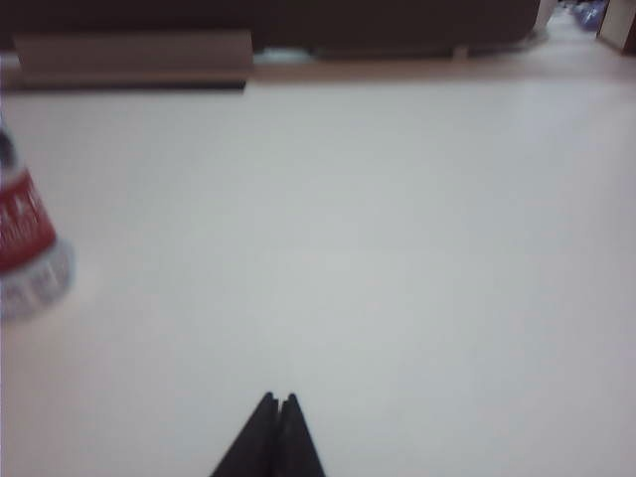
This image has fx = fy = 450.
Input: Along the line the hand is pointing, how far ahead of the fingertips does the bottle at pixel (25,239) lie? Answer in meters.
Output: 0.16 m
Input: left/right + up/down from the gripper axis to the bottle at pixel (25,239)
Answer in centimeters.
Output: 17 cm to the left and 6 cm down
